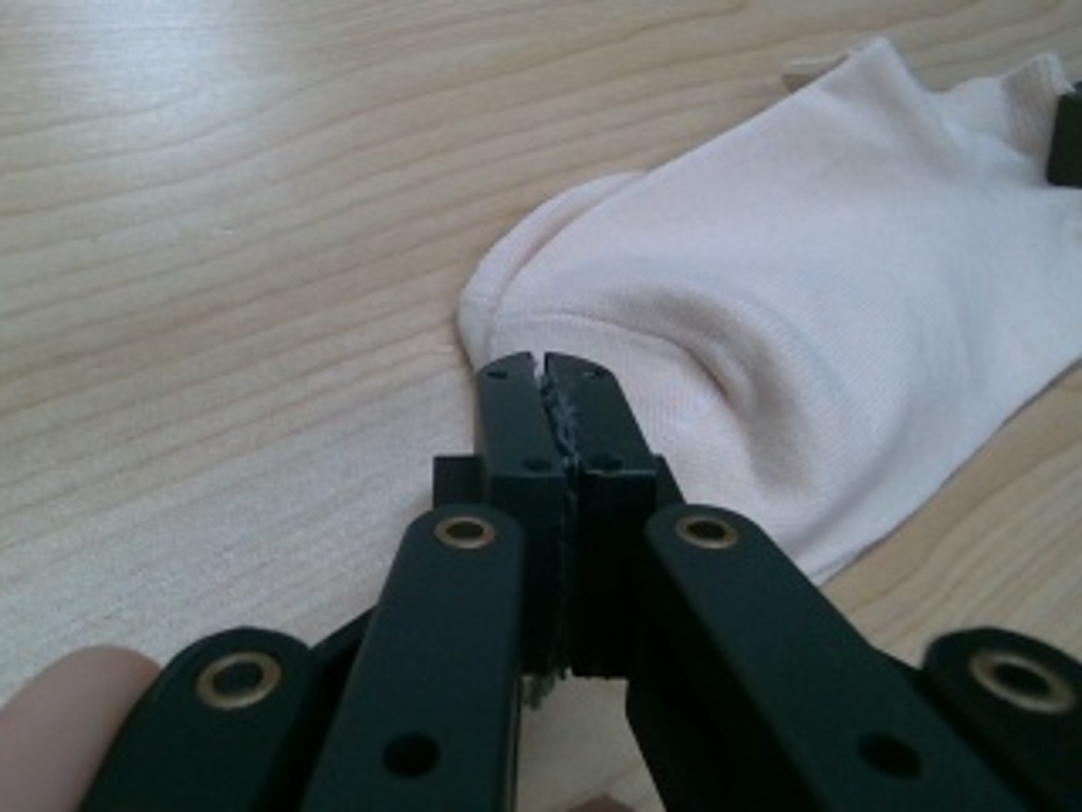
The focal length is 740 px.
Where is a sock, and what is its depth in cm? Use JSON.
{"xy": [833, 285], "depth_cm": 14.0}
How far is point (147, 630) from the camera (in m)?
0.094
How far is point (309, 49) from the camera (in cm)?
15.6
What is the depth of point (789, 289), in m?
0.128
